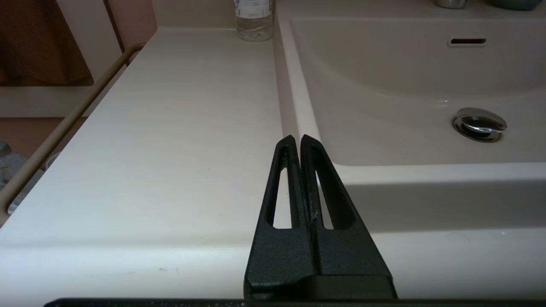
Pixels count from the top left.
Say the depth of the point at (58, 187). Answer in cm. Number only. 23.7
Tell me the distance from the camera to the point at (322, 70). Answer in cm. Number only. 44.9
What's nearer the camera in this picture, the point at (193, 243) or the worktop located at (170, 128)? point at (193, 243)
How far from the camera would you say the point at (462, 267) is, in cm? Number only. 19.1
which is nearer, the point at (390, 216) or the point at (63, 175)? point at (390, 216)
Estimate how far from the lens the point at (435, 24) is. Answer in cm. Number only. 42.3
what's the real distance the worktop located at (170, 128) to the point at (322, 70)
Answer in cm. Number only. 26.6
